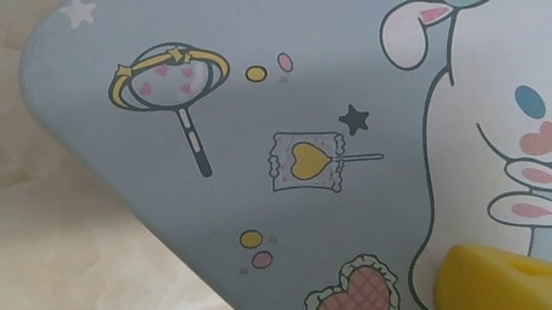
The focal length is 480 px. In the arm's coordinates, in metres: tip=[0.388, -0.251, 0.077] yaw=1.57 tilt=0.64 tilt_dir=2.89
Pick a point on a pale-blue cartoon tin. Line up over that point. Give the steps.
Pale-blue cartoon tin: at (311, 102)
Going straight down, the gripper lands at: (210, 267)
Error right in the image ≈ 0.017 m
Error up in the image ≈ 0.031 m
Image right, in the arm's axes = (cos(yaw), sin(yaw)) = (cos(1.57), sin(1.57)) = (0.001, 1.000)
Image up, in the arm's axes = (-sin(yaw), cos(yaw)) = (-1.000, 0.001)
Move = error right × image right + error up × image up = 0.017 × (0.001, 1.000) + 0.031 × (-1.000, 0.001) = (-0.031, 0.017) m
Goal = tip + move = (0.388, -0.251) + (-0.031, 0.017) = (0.357, -0.234) m
Distance to move = √((-0.031)² + 0.017²) = 0.035 m
Lined up already (within 0.02 m)? 0.035 ≥ 0.02, so no
